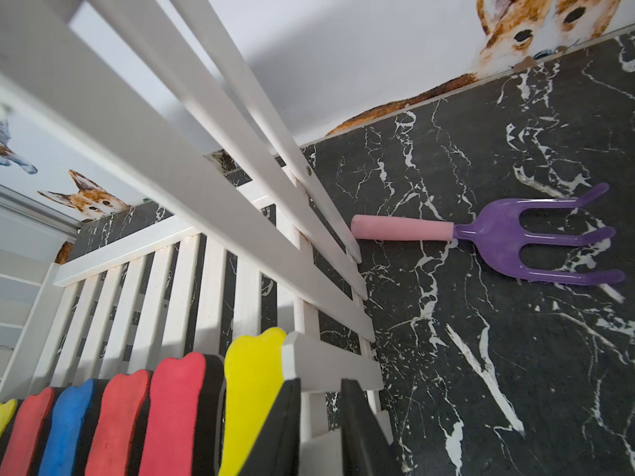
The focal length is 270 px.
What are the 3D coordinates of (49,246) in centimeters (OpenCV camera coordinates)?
(-61.8, 1.7, 62.4)

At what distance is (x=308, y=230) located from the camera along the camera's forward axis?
0.159m

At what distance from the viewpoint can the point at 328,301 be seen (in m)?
0.154

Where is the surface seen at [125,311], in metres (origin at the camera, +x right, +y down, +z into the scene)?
(-0.153, 0.055, 0.214)

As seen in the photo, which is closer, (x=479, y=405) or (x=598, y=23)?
(x=479, y=405)

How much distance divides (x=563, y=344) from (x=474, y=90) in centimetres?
27.7

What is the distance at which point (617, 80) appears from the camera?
26.0 cm

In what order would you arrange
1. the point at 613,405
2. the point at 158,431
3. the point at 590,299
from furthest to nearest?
the point at 590,299, the point at 613,405, the point at 158,431

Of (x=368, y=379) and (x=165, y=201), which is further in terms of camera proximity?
(x=368, y=379)

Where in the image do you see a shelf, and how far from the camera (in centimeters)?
(323, 367), 11.6 centimeters

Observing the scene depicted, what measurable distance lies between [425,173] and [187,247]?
0.259 metres

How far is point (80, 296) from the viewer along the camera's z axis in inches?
9.94

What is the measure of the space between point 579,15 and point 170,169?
451mm

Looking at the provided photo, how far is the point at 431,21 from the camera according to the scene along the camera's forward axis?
1.001ft

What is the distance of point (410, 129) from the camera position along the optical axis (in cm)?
34.3

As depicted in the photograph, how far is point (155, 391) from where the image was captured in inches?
5.81

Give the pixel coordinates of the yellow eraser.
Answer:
[253, 382]

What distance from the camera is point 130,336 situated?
20.9 cm

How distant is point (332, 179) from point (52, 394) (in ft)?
1.063
